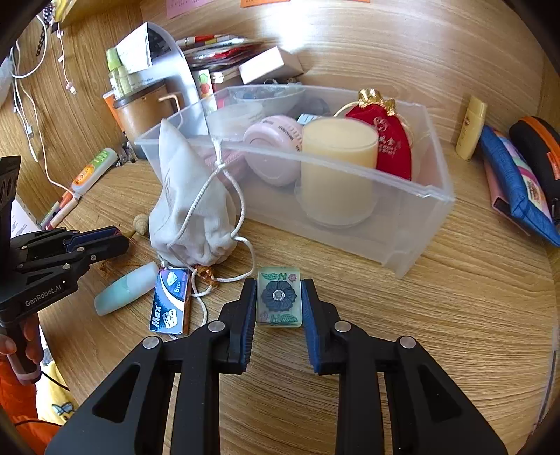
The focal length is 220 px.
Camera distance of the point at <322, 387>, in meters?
0.097 m
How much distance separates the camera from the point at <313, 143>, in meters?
0.127 m
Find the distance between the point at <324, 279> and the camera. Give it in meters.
0.141 m
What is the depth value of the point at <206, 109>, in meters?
0.233 m
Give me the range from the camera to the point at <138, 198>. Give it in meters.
0.226 m
